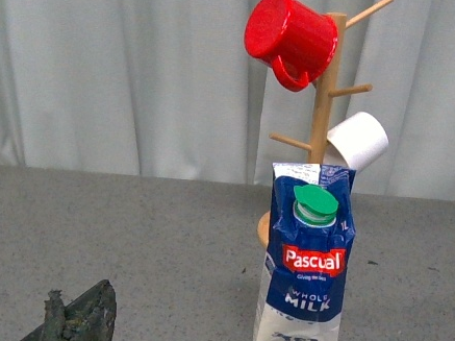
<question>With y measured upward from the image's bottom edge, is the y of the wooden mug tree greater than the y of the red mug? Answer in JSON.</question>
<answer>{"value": "no"}</answer>
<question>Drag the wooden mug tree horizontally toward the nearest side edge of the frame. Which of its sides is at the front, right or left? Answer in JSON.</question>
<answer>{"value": "right"}</answer>
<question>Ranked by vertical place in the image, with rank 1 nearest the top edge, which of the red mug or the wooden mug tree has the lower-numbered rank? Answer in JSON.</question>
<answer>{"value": "the red mug"}</answer>
